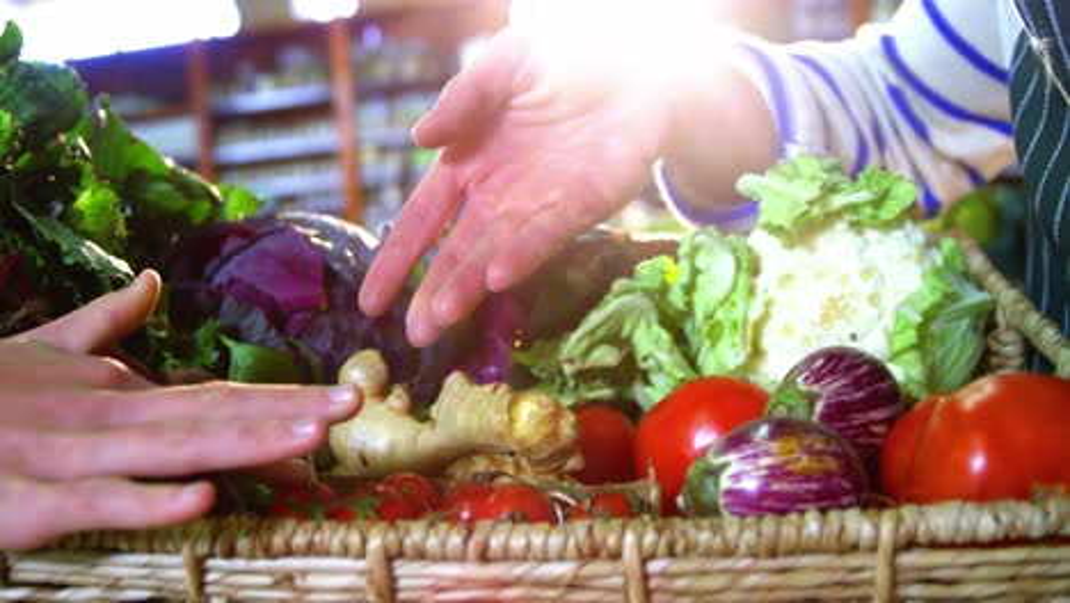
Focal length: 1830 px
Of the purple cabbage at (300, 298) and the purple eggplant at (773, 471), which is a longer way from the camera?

The purple cabbage

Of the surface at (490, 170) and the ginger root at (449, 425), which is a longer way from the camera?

The surface at (490, 170)

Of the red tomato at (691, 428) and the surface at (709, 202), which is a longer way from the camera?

The surface at (709, 202)

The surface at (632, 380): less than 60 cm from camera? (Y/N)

N

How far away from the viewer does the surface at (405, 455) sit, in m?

About 0.960 m

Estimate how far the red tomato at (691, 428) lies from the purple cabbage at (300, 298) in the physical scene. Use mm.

About 261 mm

